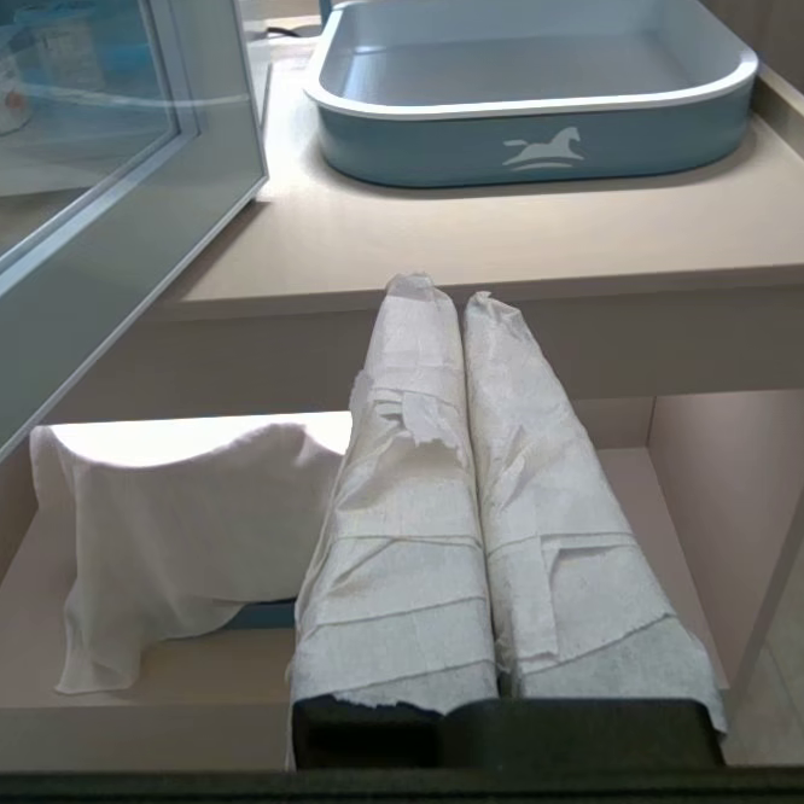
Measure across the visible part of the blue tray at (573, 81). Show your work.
True size: about 31.9 cm
Opposite edges: (313, 99), (757, 70)
Size in pixels = sqrt((757 - 313)^2 + (99 - 70)^2) = 445 px
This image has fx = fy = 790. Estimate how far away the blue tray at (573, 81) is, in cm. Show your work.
Depth = focal length * true size / size in pixels = 790 * 31.9 / 445 = 56.6 cm
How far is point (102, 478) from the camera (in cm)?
75.2
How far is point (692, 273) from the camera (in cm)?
46.2
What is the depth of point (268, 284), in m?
0.49
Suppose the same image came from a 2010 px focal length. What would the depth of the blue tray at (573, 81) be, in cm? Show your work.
Depth = focal length * true size / size in pixels = 2010 * 31.9 / 445 = 144.1 cm
